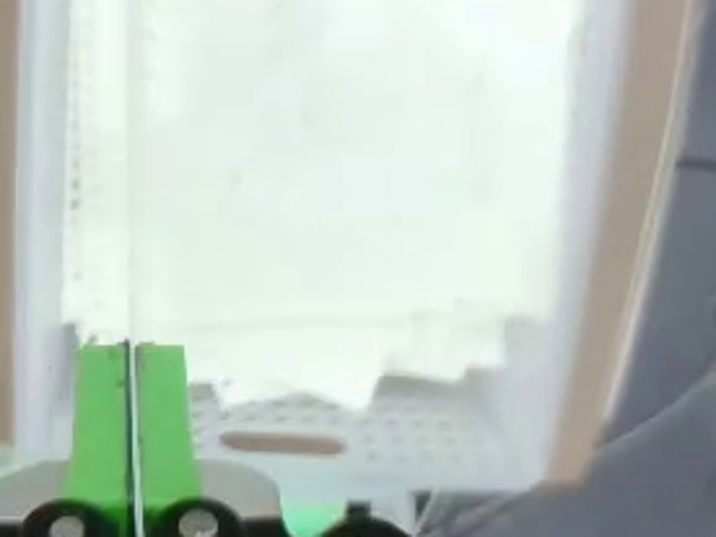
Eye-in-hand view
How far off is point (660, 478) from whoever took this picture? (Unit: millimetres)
1592 millimeters
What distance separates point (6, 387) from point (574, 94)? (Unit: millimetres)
280 millimeters
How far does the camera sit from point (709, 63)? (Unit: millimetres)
1365 millimeters
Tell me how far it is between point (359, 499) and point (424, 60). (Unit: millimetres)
170 millimeters
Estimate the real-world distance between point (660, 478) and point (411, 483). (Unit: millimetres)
1361 millimeters
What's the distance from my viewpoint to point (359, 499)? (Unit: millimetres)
359 millimeters
